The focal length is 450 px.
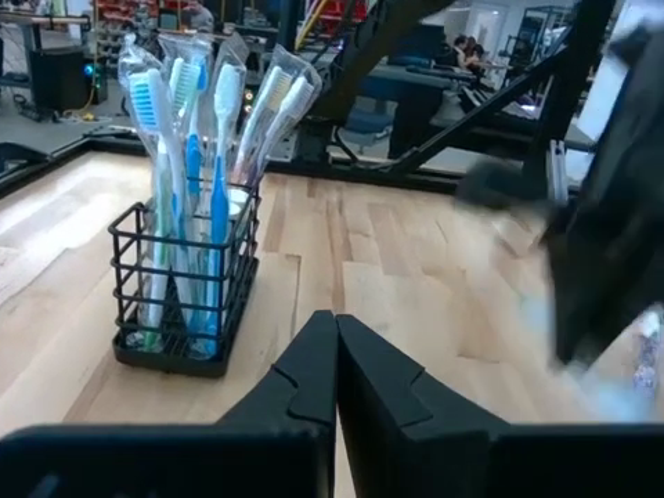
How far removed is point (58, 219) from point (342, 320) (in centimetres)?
50.7

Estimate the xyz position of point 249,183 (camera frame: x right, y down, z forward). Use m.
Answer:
(-0.068, -0.054, 0.363)

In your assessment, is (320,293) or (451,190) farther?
(451,190)

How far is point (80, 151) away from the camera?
69.6 centimetres

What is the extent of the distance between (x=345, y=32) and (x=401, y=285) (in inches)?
13.00

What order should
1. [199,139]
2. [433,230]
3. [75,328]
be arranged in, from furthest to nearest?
[433,230] → [75,328] → [199,139]

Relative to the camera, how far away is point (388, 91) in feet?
3.47

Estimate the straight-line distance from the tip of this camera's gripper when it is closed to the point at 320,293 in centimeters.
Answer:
33.9

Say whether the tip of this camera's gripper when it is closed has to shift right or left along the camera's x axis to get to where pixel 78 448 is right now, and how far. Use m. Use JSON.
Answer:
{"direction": "left", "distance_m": 0.020}

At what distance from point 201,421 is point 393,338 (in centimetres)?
18.6

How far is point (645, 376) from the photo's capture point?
41.5cm

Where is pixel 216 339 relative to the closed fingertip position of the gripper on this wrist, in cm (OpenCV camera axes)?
(-8.3, 4.5, 20.4)

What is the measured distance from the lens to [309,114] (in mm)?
713

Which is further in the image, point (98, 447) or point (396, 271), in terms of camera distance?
point (396, 271)

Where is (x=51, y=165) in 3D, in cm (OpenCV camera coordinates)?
(-40.7, -12.2, 61.5)

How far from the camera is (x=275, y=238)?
53.9 cm

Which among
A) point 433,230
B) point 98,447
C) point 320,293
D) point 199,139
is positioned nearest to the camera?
point 98,447

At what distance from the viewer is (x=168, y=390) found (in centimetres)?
30.8

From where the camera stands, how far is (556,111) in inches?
28.29

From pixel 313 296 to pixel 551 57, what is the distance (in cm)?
53.6

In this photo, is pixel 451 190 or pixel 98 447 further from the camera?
pixel 451 190

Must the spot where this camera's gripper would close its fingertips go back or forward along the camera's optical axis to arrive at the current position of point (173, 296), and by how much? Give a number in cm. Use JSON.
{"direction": "forward", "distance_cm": 18.9}

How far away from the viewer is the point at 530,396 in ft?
1.21

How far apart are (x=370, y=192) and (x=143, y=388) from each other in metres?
0.50

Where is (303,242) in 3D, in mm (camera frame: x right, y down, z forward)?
(-35, -7, 539)

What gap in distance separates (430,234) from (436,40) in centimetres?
85.5

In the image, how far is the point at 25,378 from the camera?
0.965 ft
